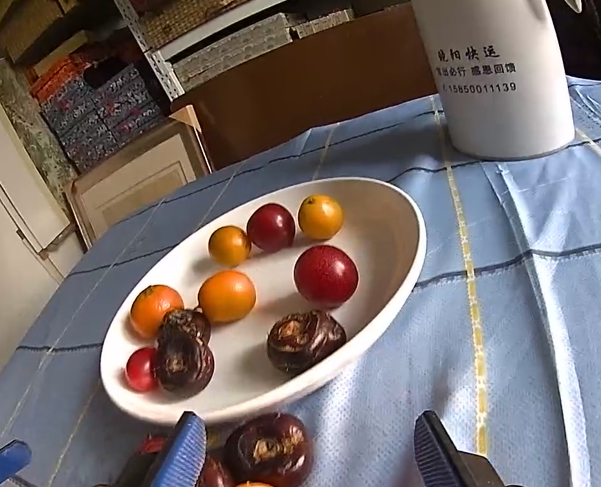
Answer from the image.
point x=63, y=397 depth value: 0.318 meters
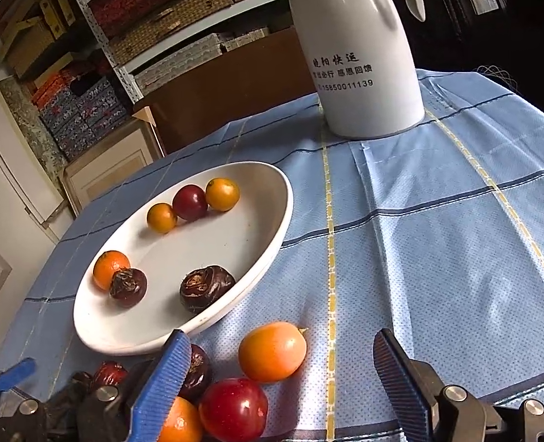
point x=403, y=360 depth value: 0.079 meters
